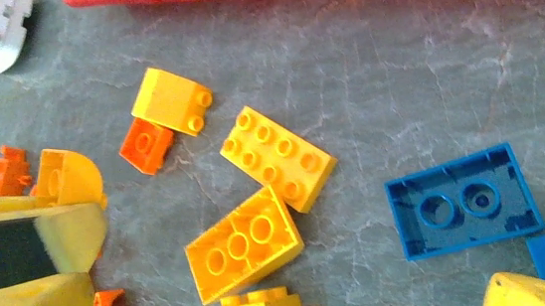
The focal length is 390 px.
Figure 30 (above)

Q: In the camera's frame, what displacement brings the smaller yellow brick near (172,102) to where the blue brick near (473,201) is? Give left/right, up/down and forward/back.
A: 14.3 cm to the right, 4.9 cm down, 8.5 cm back
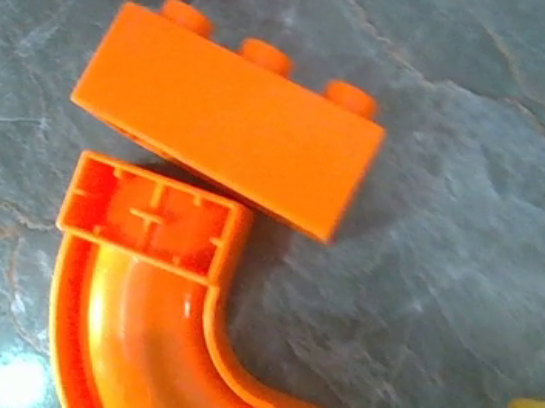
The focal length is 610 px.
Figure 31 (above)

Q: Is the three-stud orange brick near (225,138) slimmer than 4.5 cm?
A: Yes
